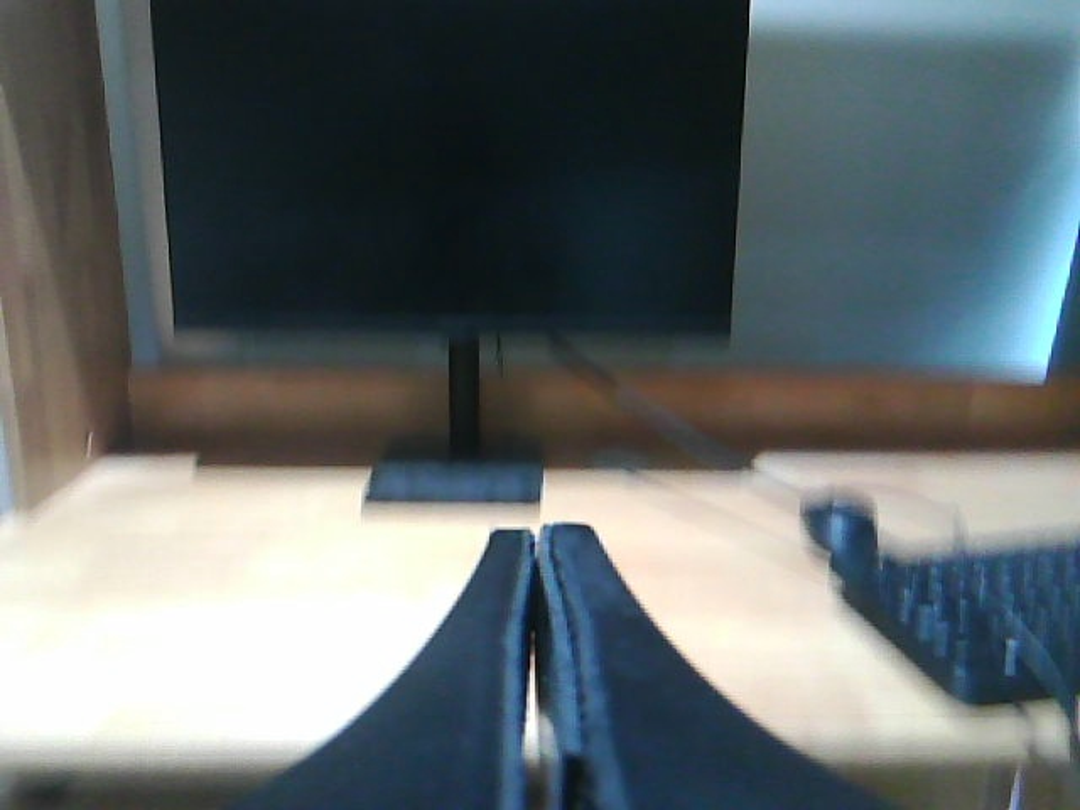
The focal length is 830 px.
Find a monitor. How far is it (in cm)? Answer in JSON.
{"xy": [448, 161], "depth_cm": 81.1}
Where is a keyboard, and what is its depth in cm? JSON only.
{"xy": [971, 616], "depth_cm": 57.7}
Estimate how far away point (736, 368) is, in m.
1.018
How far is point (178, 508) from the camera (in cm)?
79.2
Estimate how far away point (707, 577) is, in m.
0.682
